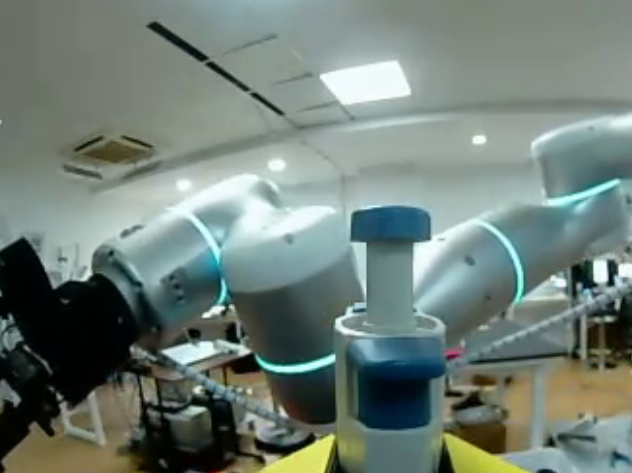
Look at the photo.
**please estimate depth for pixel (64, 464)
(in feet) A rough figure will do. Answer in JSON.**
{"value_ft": 7}

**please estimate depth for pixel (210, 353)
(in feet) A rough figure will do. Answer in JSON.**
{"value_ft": 7}

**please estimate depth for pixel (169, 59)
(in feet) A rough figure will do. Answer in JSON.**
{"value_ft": 8}

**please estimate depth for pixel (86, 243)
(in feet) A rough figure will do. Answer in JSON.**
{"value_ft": 16}

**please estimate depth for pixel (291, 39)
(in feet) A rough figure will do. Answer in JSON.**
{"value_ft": 8}

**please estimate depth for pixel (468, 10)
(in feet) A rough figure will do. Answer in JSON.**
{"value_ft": 7}

